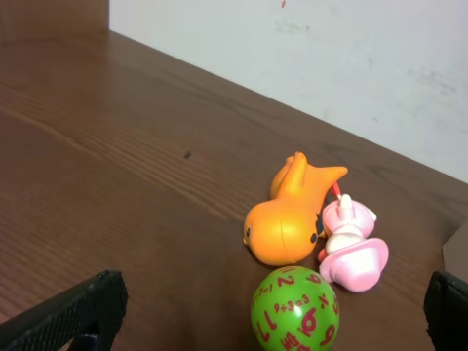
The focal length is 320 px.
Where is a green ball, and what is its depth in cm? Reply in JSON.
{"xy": [294, 308], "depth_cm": 21.3}
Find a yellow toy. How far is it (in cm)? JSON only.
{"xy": [282, 234], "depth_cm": 27.5}
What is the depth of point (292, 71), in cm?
59.3
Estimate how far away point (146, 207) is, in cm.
32.2
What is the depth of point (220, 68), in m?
0.64
